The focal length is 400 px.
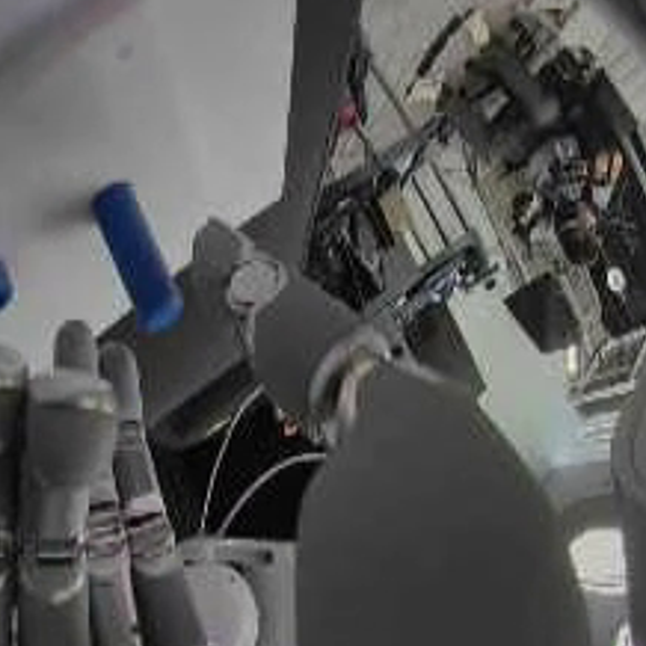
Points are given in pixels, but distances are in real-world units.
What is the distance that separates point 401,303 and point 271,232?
1.151 m

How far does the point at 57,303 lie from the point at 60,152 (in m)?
0.080

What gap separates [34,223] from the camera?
10.6cm

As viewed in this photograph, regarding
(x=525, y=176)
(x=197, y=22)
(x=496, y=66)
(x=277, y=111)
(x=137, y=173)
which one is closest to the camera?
(x=197, y=22)

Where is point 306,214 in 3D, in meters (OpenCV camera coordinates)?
(-0.011, -0.067, 0.312)

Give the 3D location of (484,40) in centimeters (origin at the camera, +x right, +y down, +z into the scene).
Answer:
(91.3, -123.8, 198.8)

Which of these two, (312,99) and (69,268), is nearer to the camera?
(69,268)

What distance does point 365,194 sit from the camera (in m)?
1.379

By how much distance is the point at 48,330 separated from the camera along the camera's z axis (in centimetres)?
16.6

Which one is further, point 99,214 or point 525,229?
point 525,229

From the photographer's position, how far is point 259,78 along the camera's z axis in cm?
14.5

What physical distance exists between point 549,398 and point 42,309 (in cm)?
354.5

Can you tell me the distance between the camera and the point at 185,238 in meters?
0.204

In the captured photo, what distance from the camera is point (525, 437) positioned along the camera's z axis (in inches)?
123.57

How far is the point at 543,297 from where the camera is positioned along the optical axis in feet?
9.465

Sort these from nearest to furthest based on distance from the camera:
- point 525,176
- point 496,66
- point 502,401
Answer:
1. point 496,66
2. point 525,176
3. point 502,401

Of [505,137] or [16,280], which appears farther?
[505,137]

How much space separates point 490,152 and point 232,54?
2.478 metres

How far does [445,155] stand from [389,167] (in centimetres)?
176.7

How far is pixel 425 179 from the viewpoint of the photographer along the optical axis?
2.908m

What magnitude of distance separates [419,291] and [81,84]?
1.461 metres

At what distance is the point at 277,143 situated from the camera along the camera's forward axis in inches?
7.62

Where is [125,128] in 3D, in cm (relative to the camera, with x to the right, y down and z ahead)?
(-5.8, -5.2, 11.2)
